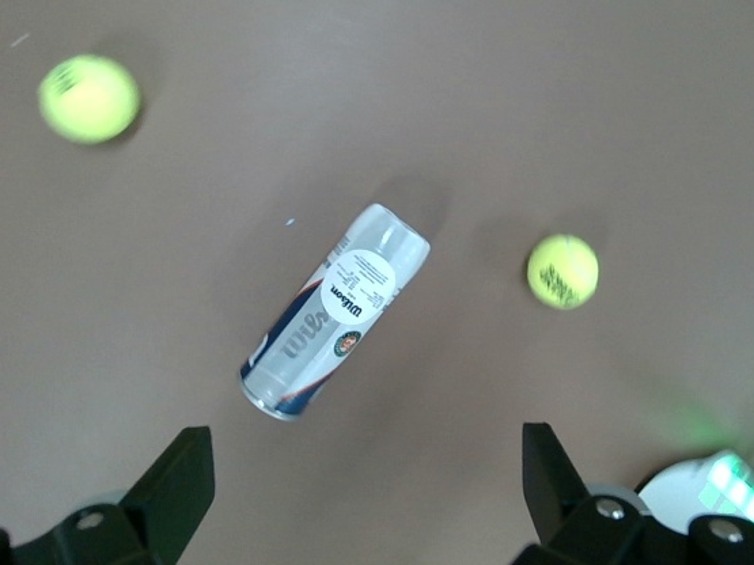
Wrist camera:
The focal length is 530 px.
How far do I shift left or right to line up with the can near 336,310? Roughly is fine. Close to 5 centimeters to the left.
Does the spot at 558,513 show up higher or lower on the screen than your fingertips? The spot at 558,513 is lower in the shot.
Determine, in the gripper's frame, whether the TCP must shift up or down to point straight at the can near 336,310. It's down in the gripper's frame.
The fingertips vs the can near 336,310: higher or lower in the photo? In the photo, the fingertips appear lower than the can near 336,310.
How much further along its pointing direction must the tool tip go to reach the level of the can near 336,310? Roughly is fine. The can near 336,310 is 30 centimeters ahead.
